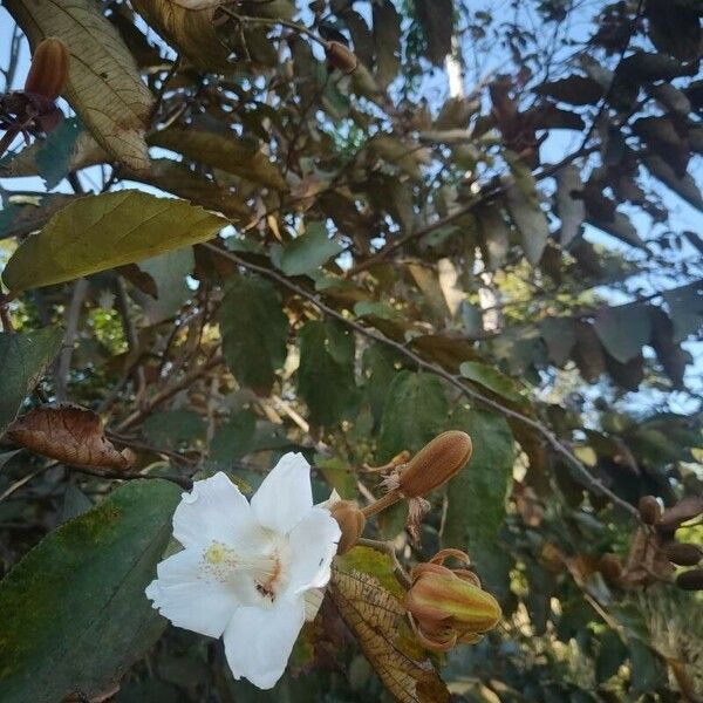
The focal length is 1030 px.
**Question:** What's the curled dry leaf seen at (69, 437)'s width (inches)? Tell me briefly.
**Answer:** 0.7 in wide.

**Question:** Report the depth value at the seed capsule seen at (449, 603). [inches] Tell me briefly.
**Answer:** Somewhere near 12.5 in.

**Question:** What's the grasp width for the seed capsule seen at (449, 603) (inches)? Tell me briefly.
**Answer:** 1.0 in

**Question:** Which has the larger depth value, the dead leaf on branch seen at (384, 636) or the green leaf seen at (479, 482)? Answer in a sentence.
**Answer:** My answer is the green leaf.

